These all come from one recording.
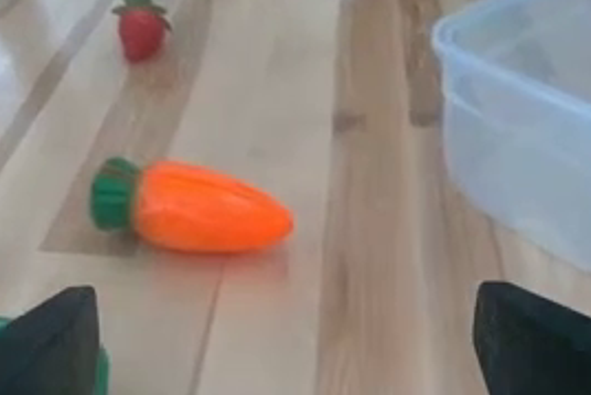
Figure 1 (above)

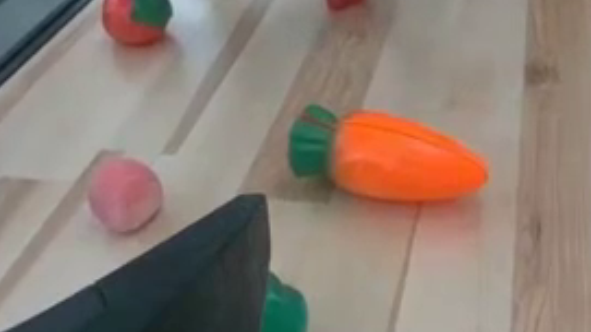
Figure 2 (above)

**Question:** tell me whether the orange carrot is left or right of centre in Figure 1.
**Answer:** left

